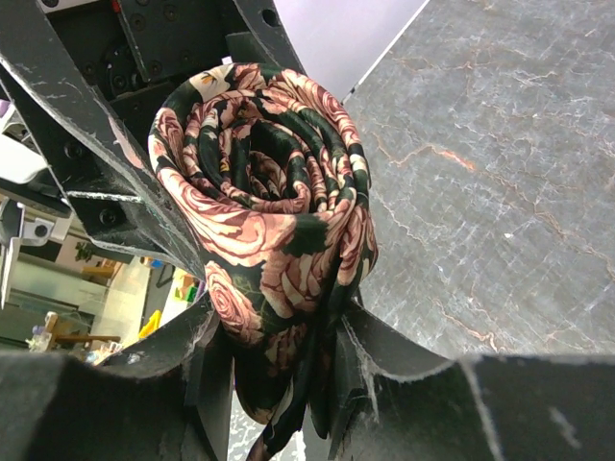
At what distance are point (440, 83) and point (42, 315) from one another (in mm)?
5380

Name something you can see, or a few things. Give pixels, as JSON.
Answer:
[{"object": "rolled tie", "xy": [271, 211]}]

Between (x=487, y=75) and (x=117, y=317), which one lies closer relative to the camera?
(x=487, y=75)

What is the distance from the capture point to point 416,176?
44.9 cm

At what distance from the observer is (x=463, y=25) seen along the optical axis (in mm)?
478

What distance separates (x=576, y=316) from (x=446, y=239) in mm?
128

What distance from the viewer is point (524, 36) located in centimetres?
39.8

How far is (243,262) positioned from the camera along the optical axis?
0.09 metres

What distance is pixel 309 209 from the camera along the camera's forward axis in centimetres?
10.2

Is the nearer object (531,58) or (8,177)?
(531,58)

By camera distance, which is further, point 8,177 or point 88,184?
point 8,177

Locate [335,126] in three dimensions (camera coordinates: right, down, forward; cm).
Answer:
(0.7, -2.8, 11.2)

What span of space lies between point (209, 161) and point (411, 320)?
1.067 feet

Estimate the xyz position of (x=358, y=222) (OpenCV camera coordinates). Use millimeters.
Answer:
(11, -2, 95)

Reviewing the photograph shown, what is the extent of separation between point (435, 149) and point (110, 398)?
446 millimetres

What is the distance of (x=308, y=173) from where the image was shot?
4.28 inches

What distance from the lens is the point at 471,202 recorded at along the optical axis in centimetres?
37.8

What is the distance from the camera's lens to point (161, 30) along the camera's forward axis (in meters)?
0.17
